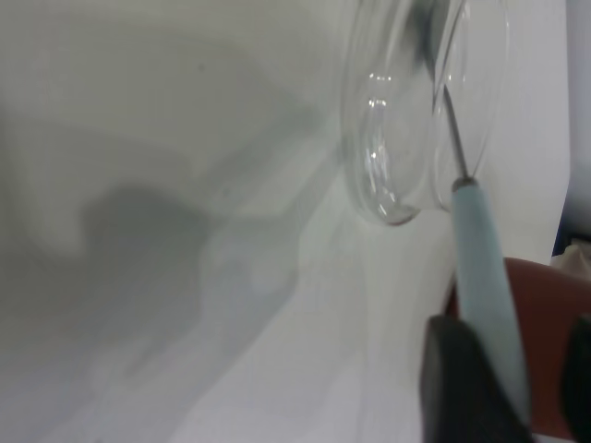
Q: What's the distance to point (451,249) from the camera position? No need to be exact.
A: 304 mm
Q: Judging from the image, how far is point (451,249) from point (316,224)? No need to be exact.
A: 161 mm
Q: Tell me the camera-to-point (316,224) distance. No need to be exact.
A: 162 mm
